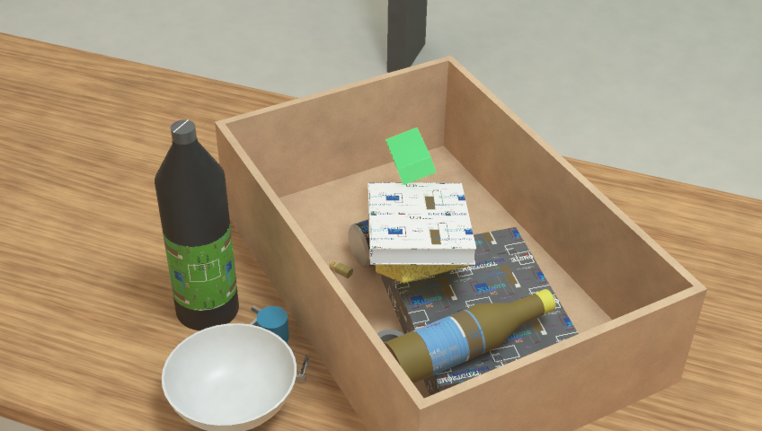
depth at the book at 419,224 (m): 1.4
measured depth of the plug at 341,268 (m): 1.5
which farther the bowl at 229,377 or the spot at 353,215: spot at 353,215
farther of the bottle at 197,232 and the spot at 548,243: spot at 548,243
